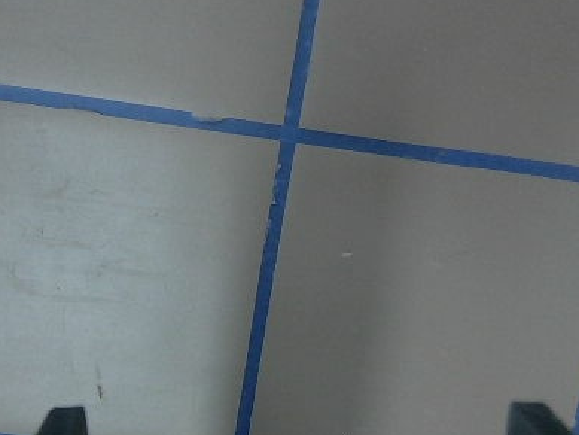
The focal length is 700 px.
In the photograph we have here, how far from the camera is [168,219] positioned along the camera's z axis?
0.455 metres

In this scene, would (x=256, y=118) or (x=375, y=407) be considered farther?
(x=375, y=407)

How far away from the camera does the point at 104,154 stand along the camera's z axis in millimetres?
444

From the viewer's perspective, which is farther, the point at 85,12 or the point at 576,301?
the point at 576,301

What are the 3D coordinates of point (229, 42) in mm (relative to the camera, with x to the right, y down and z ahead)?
(-37, -109, 440)

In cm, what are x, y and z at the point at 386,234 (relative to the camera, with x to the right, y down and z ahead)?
(6.4, 1.2, 47.0)

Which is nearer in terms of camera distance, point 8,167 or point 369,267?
point 8,167

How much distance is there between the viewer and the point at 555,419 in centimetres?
13.6

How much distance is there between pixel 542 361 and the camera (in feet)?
1.628

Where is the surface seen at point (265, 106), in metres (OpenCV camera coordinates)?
(-0.015, -0.071, 0.448)

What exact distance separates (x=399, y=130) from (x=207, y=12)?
0.142 meters

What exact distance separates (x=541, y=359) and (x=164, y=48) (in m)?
0.332

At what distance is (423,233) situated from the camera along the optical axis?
472mm

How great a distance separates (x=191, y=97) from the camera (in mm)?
443

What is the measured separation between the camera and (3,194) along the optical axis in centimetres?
44.2

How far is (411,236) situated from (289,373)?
12.6 cm

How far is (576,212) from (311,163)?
0.181m

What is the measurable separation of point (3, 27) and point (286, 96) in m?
0.180

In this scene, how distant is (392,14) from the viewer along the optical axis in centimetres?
44.6

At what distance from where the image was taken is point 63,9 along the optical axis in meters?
0.427

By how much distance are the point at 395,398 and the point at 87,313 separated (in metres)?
0.222
